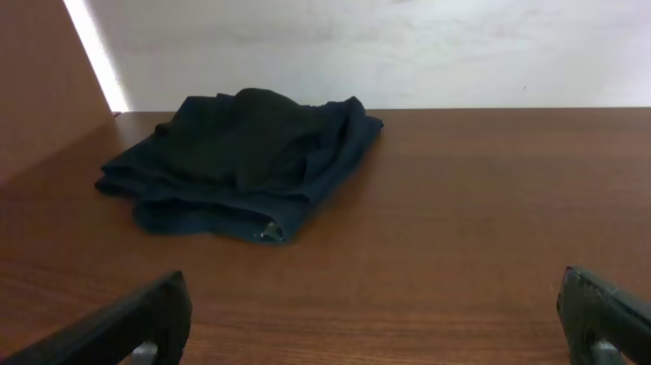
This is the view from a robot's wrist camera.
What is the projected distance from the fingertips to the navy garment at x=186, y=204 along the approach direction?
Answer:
~25.4 centimeters
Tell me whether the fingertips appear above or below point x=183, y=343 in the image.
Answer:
Above
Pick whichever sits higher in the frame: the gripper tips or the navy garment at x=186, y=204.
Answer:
The navy garment at x=186, y=204
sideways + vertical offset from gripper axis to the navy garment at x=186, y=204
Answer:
Left 19.5 centimeters, then down 14.3 centimeters
